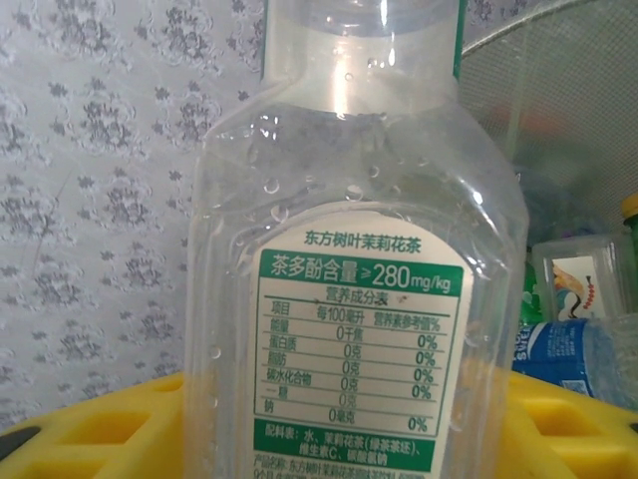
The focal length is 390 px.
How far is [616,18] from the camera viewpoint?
226 mm

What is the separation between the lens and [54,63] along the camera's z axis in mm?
333

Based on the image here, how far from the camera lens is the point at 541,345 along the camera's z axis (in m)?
0.24

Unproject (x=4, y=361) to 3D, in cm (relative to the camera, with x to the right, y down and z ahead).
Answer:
(-34.9, 13.3, 42.2)

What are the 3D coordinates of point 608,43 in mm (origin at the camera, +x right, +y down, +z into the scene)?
(175, -121, 238)

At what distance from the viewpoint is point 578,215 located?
0.35 meters

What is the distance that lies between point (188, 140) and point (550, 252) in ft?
1.19

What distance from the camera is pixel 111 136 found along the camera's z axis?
38.1cm

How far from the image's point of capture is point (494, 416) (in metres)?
0.07

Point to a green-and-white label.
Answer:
(358, 330)

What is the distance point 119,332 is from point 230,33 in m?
0.37

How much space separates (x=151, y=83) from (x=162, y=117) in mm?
34

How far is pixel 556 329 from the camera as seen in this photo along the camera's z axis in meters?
0.24

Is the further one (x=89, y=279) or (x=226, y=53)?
(x=89, y=279)

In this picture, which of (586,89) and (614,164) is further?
(614,164)

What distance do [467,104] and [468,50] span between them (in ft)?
0.13

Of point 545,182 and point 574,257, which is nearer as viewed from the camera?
point 574,257

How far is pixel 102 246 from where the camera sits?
423mm
